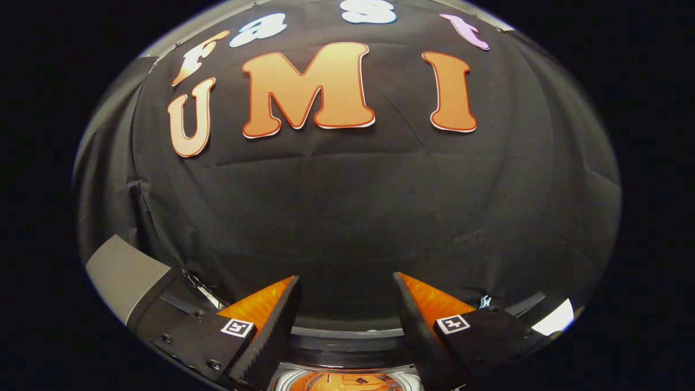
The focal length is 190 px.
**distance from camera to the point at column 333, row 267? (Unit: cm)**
61.8 cm

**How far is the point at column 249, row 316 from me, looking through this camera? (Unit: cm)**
7.5 cm

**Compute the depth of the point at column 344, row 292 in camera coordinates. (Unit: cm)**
67.0 cm

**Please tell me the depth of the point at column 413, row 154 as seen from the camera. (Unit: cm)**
46.9 cm

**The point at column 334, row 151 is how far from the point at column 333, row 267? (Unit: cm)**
44.3 cm

